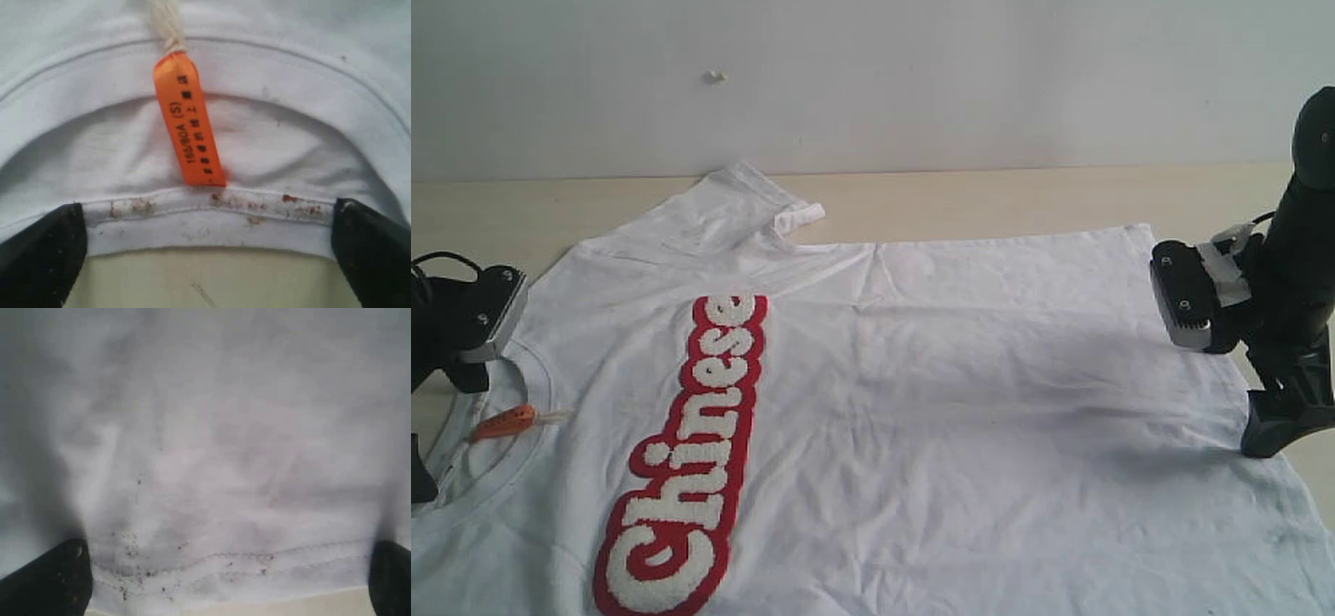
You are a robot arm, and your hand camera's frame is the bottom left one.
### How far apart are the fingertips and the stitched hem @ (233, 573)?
0.004 m

